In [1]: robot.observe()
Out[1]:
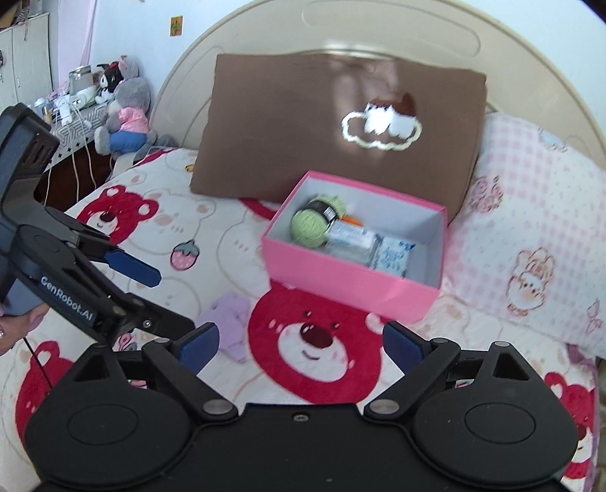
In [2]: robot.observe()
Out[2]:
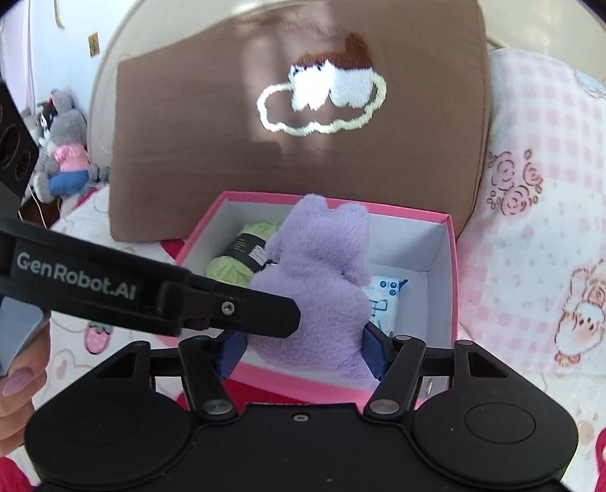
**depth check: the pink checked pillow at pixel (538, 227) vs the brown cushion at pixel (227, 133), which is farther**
the brown cushion

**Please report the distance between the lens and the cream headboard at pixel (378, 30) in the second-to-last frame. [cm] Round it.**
44 centimeters

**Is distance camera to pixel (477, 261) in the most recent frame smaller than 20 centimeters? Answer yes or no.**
no

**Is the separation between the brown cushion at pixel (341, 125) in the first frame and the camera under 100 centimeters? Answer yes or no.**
yes

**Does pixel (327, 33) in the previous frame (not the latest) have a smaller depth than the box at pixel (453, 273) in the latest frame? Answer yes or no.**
no

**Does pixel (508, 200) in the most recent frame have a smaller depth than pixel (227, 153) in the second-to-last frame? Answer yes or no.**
yes

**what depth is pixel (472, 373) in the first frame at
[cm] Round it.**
7 centimeters

